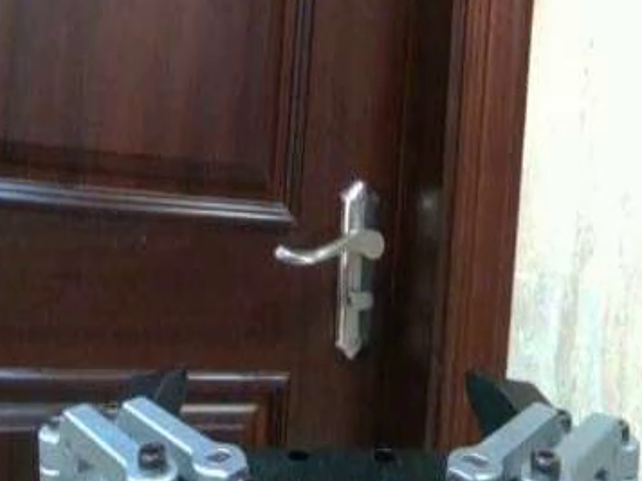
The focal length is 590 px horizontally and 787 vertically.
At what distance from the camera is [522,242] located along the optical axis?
1.988ft

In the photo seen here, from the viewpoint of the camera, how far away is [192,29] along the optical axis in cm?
58.3

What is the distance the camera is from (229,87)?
0.60 metres

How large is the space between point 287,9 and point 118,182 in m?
0.22

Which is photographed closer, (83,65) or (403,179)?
(83,65)

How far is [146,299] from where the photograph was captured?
0.59m

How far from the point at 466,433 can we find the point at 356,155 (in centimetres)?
24.2

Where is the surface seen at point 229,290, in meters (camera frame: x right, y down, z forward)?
(-0.096, 0.039, 0.616)

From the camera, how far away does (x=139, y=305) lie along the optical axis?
58.9 centimetres

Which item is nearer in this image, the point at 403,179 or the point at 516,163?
the point at 516,163

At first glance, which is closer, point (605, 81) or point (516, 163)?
point (516, 163)

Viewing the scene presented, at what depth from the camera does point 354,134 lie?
644 millimetres

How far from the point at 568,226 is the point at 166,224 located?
41.8 centimetres

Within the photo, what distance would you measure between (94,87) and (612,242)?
553 millimetres

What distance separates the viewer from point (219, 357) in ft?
2.03

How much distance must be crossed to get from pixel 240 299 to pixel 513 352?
0.932ft

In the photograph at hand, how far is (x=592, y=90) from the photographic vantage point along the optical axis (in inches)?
24.32

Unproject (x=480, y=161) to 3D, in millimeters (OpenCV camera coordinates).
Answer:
(152, -58, 564)

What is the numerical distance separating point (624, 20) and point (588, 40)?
0.163 feet

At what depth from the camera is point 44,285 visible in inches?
22.02

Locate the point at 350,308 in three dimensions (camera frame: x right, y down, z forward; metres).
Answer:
(0.031, 0.054, 0.641)
